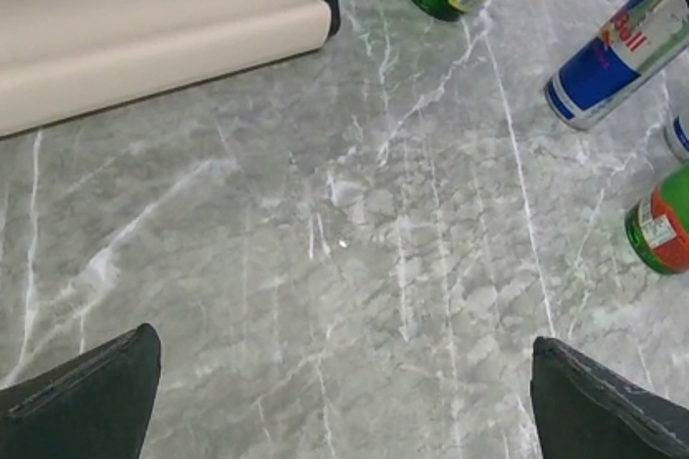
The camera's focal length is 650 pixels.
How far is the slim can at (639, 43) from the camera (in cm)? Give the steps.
True size ~ 4.9 cm
Edges: (612, 16), (662, 65)
Size in the image = sqrt((662 - 612)**2 + (65 - 16)**2) = 70 px
Depth = focal length * true size / size in the image = 650 * 4.9 / 70 = 45.5 cm
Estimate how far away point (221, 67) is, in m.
0.343
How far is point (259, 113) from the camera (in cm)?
35.6
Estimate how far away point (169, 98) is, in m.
0.331
